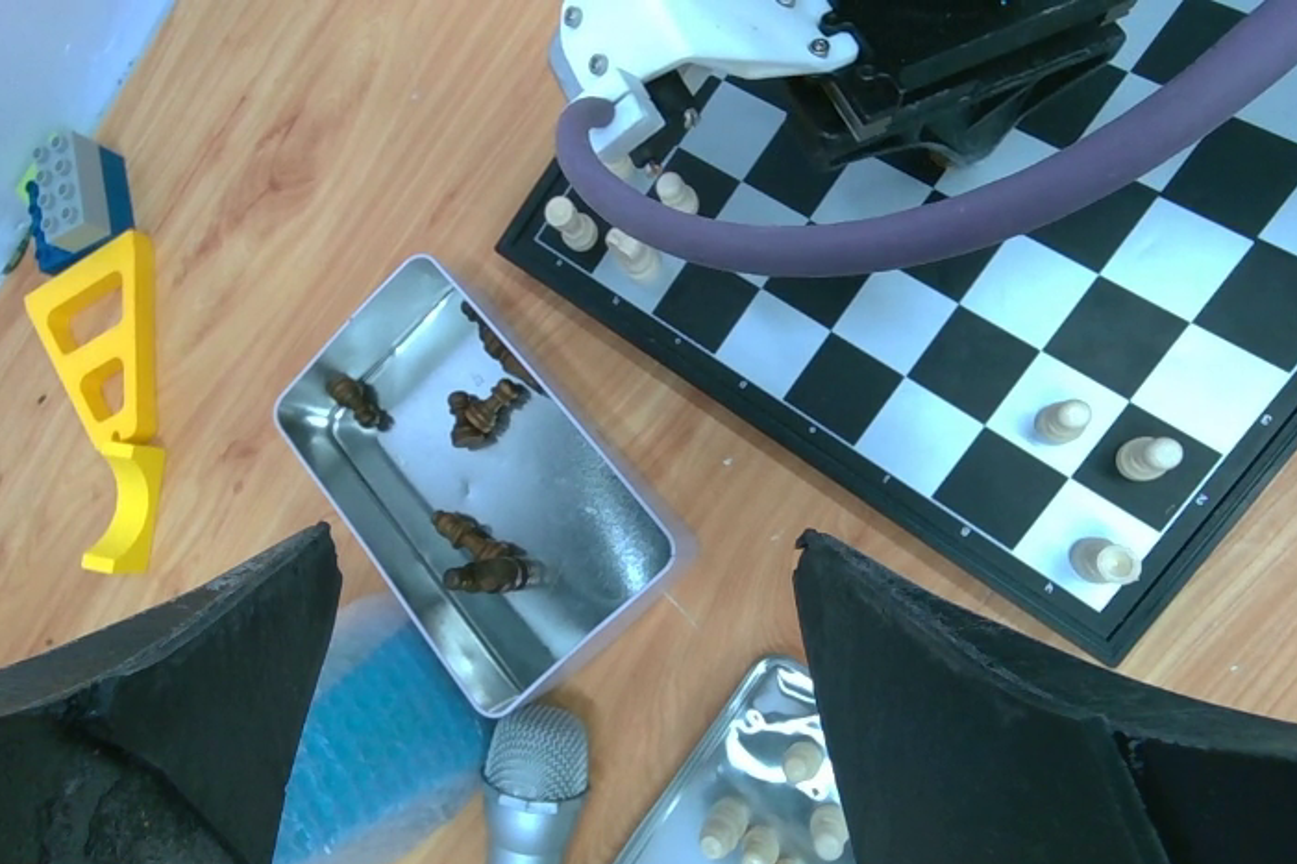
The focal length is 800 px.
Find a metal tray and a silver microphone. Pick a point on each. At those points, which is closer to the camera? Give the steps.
Metal tray: pixel (539, 485), depth ≈ 39.5 cm
Silver microphone: pixel (533, 768), depth ≈ 34.0 cm
Depths: 34.0 < 39.5
Closer to the camera: silver microphone
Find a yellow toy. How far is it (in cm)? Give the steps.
Position in the image: (119, 554)
Opposite edges: (114, 572), (133, 444)
Size in the image = √((133 − 114)² + (572 − 444)²) = 129 px
Physical size ≈ 7.5 cm
Depth = focal length × physical size ÷ size in the image = 800 × 7.5 ÷ 129 = 46.5 cm
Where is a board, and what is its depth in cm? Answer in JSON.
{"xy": [1155, 309], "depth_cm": 29.8}
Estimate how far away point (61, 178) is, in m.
0.479
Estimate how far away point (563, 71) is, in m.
0.236
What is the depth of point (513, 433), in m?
0.403
